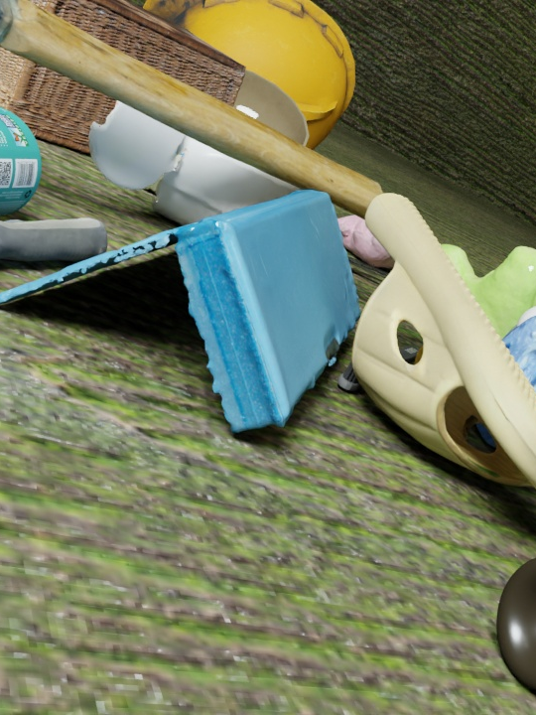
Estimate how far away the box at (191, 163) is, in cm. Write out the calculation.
Opposite edges: (92, 125), (253, 205)
Real size ≈ 12.2 cm
Apparent size = √((253 - 92)² + (205 - 125)²) = 180 px
Focal length ≈ 910 px
Depth = focal length · real size / apparent size = 910 · 12.2 / 180 = 61.7 cm
